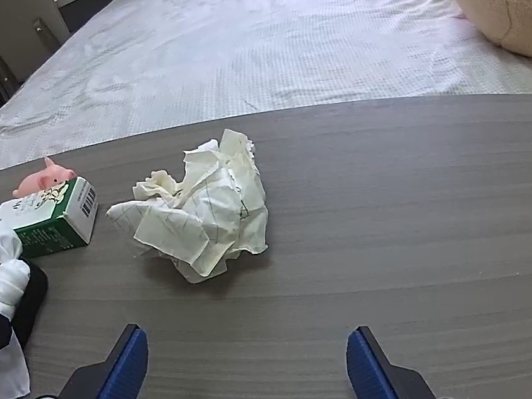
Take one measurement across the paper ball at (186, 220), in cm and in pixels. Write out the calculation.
Actual size ≈ 6.1 cm
Edges: (143, 244), (261, 181)
Size in the image = √((261 − 143)² + (244 − 181)²) = 134 px
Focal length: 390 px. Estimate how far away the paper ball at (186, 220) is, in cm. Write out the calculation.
Depth = focal length × actual size / size in the image = 390 × 6.1 / 134 = 17.8 cm
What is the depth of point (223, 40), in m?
0.62
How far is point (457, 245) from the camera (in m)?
0.17
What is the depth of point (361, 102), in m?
0.25
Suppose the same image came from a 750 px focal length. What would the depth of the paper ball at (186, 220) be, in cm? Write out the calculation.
Depth = focal length × actual size / size in the image = 750 × 6.1 / 134 = 34.1 cm
